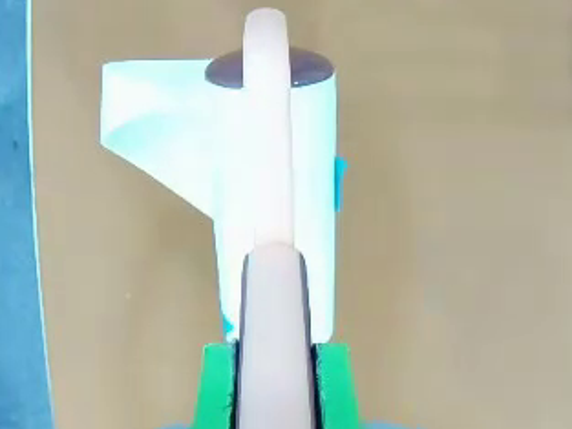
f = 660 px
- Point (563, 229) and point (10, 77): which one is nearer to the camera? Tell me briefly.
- That's point (563, 229).
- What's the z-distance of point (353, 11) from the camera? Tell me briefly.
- Roughly 36.3 centimetres from the viewpoint.
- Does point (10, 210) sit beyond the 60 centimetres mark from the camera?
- yes
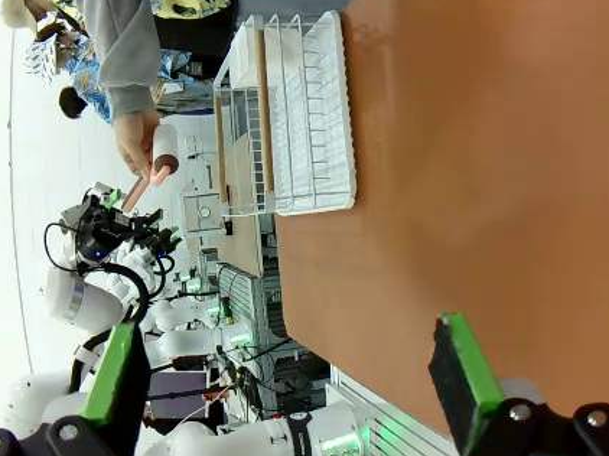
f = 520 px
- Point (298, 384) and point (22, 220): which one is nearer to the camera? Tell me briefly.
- That's point (298, 384).
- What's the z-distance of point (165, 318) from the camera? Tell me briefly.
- Roughly 312.3 centimetres from the viewpoint.
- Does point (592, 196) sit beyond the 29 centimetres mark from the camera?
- yes
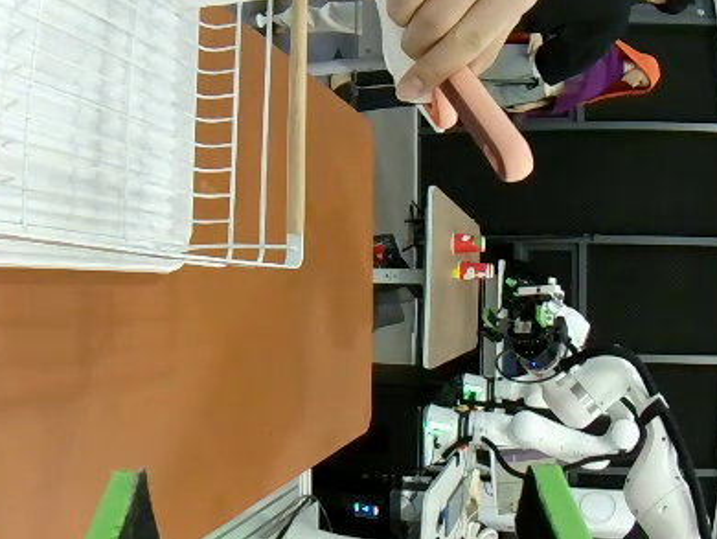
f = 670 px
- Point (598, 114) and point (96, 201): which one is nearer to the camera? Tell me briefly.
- That's point (96, 201).
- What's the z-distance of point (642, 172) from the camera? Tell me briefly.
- Roughly 452.4 centimetres from the viewpoint.
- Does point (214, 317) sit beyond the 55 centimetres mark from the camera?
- yes
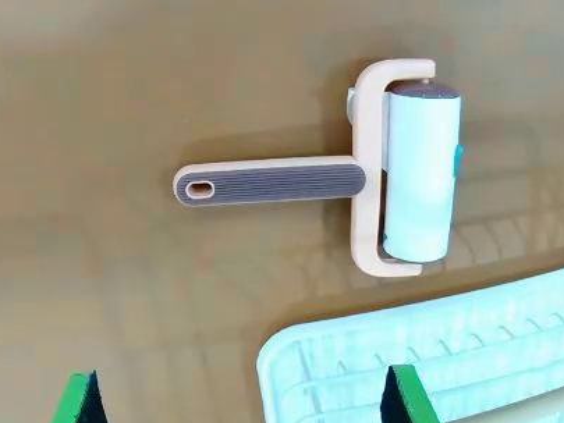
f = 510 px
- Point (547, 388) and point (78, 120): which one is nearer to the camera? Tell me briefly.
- That's point (78, 120).
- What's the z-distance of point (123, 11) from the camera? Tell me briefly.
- Roughly 26.3 centimetres from the viewpoint.
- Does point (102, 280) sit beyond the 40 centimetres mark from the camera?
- no
